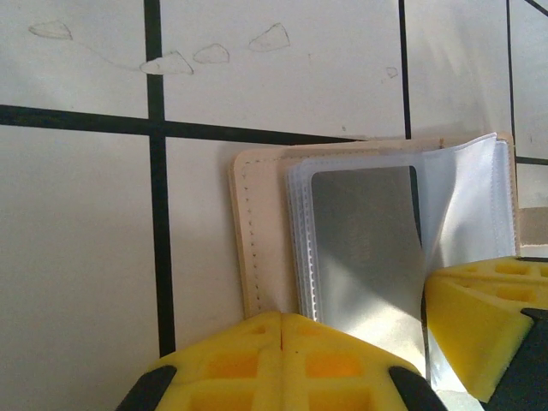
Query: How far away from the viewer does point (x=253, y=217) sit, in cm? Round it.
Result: Maybe 10 cm.
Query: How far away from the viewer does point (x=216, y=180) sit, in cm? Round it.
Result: Maybe 9 cm.
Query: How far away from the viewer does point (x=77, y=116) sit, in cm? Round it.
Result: Maybe 7 cm.
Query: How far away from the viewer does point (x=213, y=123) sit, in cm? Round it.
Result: Maybe 9 cm.
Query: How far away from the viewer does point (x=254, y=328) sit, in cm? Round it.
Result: Maybe 8 cm.
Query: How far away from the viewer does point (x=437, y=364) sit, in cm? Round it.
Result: Maybe 13 cm.
